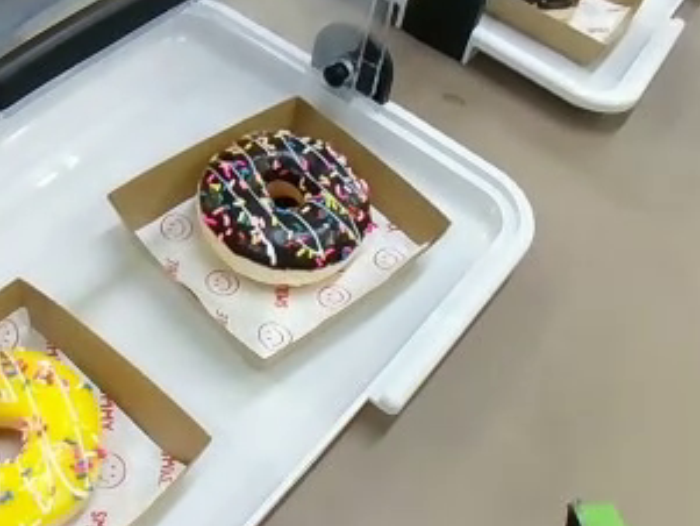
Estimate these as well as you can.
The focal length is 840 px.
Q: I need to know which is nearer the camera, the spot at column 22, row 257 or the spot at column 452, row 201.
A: The spot at column 22, row 257
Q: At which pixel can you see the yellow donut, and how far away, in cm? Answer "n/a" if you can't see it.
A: column 3, row 443, 35.2 cm
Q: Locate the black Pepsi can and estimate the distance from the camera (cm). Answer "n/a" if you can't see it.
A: n/a
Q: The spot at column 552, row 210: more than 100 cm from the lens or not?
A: No
